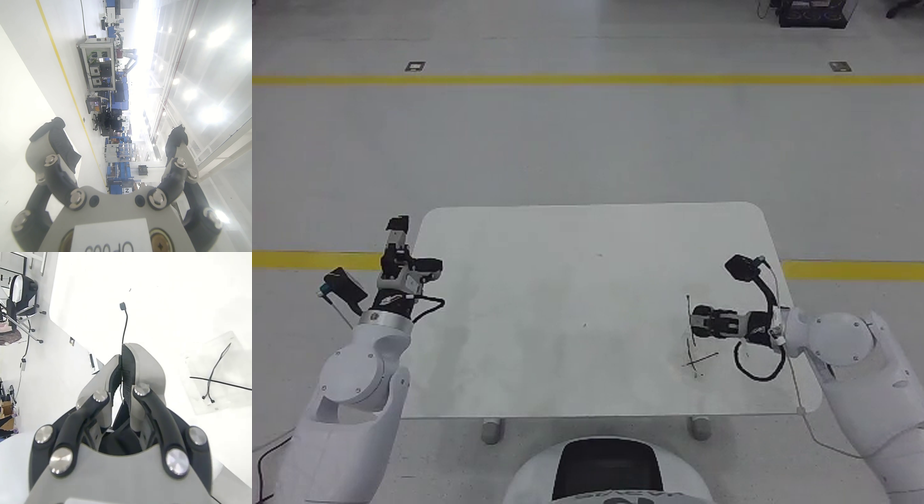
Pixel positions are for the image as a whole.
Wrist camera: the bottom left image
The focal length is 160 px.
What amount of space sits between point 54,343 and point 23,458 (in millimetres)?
2232

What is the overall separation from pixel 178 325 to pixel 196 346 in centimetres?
5.1

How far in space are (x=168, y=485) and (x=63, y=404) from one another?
234.3 cm

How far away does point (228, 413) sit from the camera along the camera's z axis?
0.808 feet

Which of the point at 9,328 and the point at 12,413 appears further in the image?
the point at 12,413

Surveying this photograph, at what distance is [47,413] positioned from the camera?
8.473 ft

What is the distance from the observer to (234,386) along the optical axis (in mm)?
234

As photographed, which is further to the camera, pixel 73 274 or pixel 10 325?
pixel 10 325

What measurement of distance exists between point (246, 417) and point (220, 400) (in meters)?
0.035

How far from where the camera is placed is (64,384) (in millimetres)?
2124

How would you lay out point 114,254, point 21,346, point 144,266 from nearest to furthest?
point 144,266, point 114,254, point 21,346

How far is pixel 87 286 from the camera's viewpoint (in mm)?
445

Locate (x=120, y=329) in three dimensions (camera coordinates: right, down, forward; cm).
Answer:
(-1.5, -12.6, 37.5)

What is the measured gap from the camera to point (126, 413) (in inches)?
33.43

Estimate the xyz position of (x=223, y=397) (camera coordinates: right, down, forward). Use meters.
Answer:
(0.148, 0.027, 0.246)

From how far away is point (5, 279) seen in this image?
2.375 meters

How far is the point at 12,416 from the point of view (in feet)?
12.638
